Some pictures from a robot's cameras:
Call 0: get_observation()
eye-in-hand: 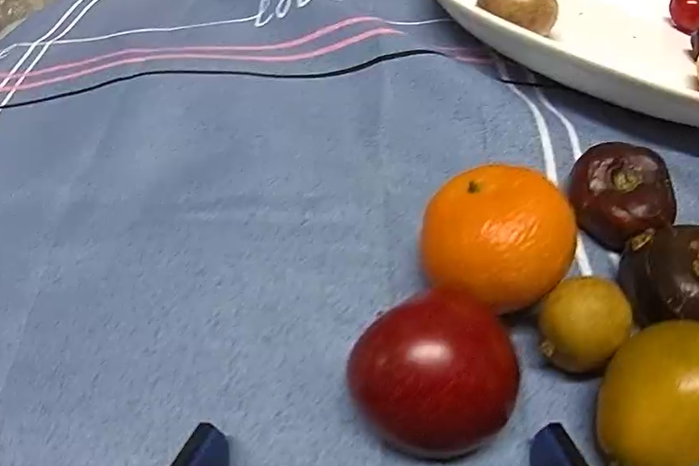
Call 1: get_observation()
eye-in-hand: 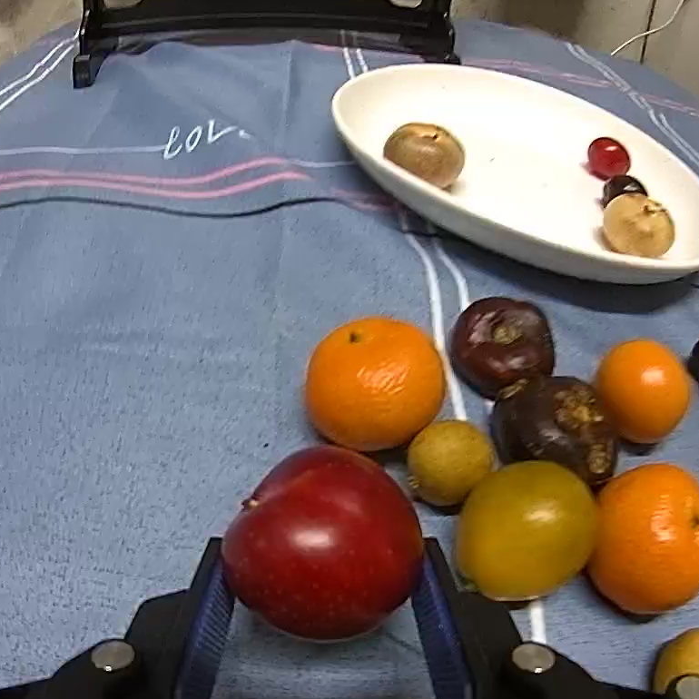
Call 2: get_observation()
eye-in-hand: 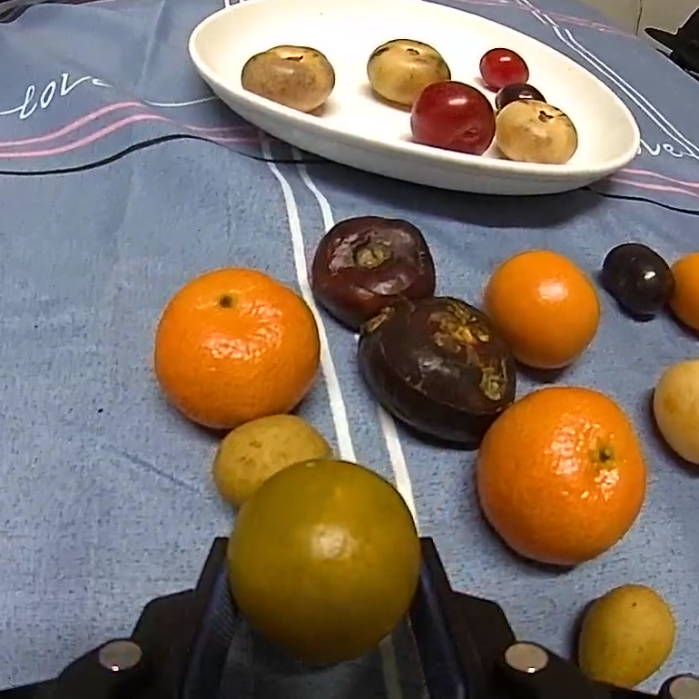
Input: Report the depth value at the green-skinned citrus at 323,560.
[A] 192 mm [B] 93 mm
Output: B
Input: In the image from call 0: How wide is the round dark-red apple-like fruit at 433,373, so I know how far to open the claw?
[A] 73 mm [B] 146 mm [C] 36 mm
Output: C
